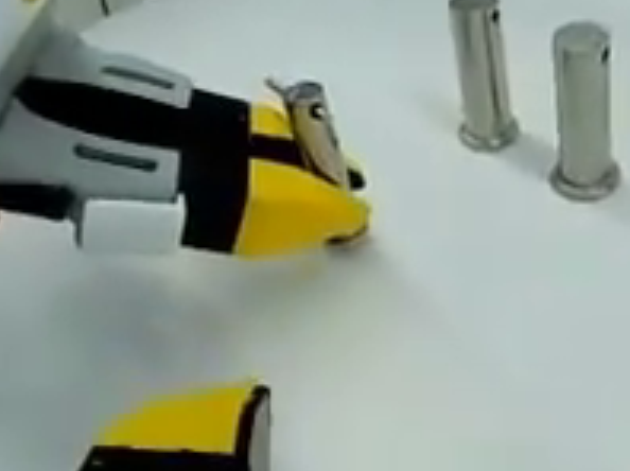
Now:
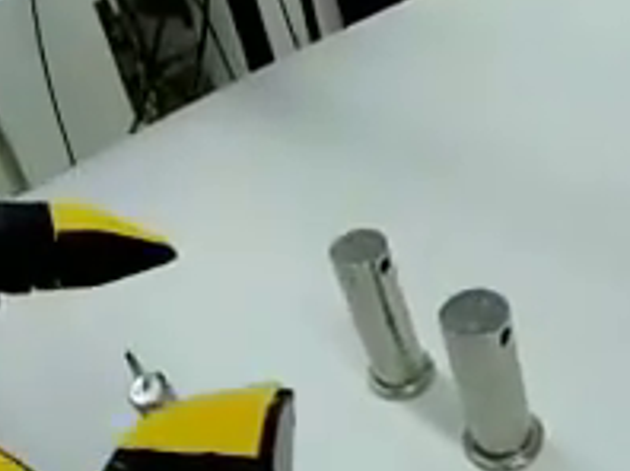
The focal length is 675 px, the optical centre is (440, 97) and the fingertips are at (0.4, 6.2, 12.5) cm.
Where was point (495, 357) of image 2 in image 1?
[595, 79]
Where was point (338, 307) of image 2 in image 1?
[447, 61]
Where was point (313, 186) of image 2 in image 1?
[382, 7]
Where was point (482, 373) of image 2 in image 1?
[580, 99]
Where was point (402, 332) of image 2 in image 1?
[498, 85]
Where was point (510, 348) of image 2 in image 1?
[606, 72]
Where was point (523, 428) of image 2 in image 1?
[605, 165]
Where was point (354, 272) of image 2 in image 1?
[469, 20]
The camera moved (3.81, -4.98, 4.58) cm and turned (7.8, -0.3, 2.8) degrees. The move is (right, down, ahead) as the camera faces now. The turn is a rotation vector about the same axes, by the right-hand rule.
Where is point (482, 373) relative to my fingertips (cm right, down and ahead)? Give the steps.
Match in image 1: (580, 99)
Lens distortion: too large to triangulate
Estimated depth ~ 17.5 cm
Right of the camera ~ 1.1 cm
Down from the camera ~ 7.6 cm
From the fingertips = (right, down, depth) - fingertips = (1.1, 7.6, 17.5) - (0.4, 6.2, 12.5) = (0.7, 1.4, 5.0) cm
Between the fingers? no
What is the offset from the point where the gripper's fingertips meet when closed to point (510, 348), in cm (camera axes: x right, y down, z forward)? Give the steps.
Match in image 1: (606, 72)
Lens distortion: too large to triangulate
Estimated depth ~ 17.4 cm
Right of the camera ~ 1.9 cm
Down from the camera ~ 6.8 cm
From the fingertips = (right, down, depth) - fingertips = (1.9, 6.8, 17.4) - (0.4, 6.2, 12.5) = (1.5, 0.6, 4.9) cm
Between the fingers? no
